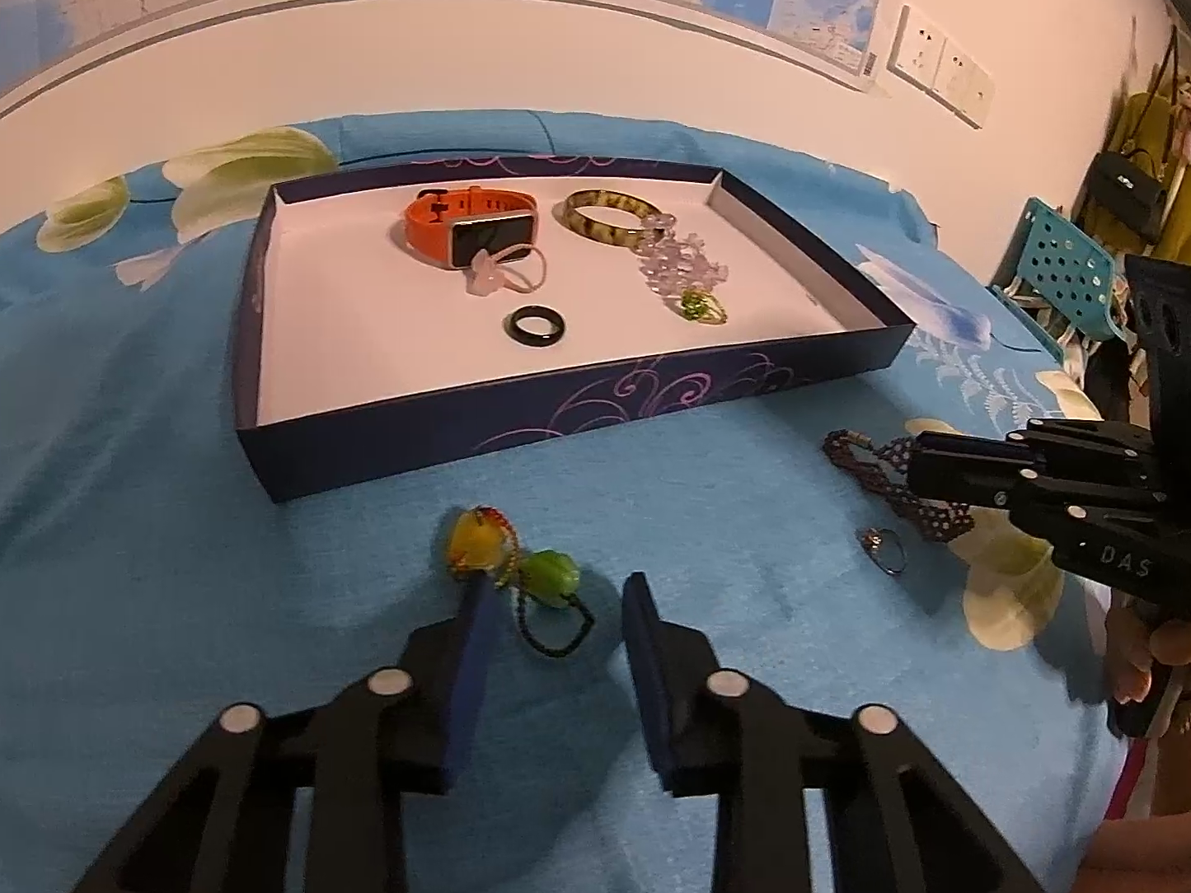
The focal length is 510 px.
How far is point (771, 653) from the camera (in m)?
0.125
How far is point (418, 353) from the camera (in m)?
0.177
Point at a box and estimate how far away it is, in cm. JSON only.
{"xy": [368, 362], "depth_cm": 17.1}
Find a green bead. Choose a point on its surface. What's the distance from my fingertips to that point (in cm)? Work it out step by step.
Where the fingertips would meet: at (556, 593), depth ≈ 13.1 cm
Green bead: at (550, 575), depth ≈ 12.3 cm
Forward = object depth - fingertip depth = 12.3 - 13.1 = -0.8 cm
Right of the fingertips ≈ -0.1 cm
Down from the fingertips ≈ -0.7 cm
Distance = √(forward² + right² + down²) = √((-0.8)² + (-0.1)² + (-0.7)²) = 1.1 cm
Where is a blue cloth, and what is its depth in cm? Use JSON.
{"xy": [166, 608], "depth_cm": 10.4}
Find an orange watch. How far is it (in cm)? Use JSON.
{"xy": [450, 225], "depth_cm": 19.7}
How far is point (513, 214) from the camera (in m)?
0.208
